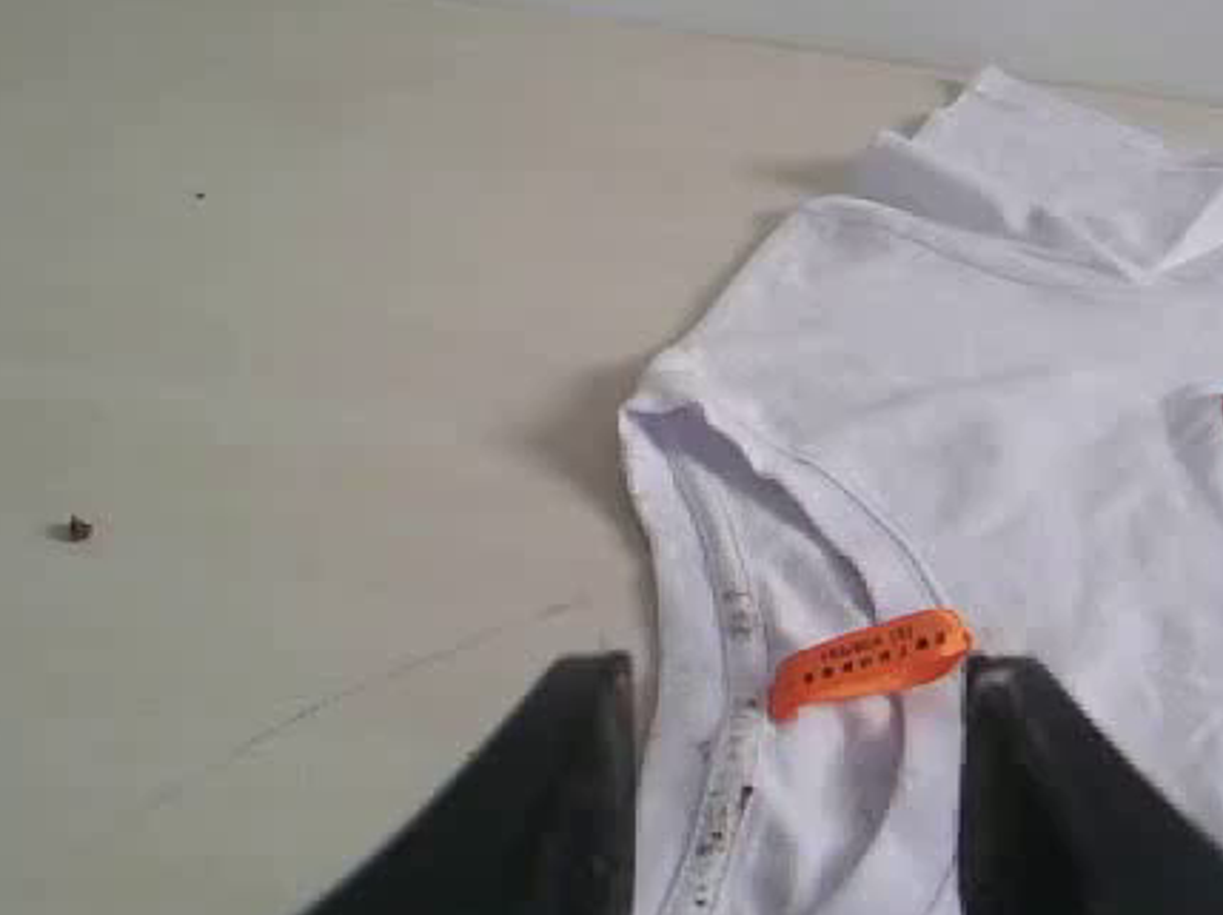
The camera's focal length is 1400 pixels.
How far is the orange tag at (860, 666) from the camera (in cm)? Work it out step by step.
Real span ≈ 5.0 cm
Endpoints: (771, 694), (966, 633)
Apparent span = √((966 - 771)² + (694 - 633)²) = 204 px
Distance from the camera = focal length · real span / apparent span = 1400 · 5.0 / 204 = 34.3 cm
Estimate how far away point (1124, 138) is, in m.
0.643
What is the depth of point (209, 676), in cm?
32.9
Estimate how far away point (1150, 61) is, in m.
0.685
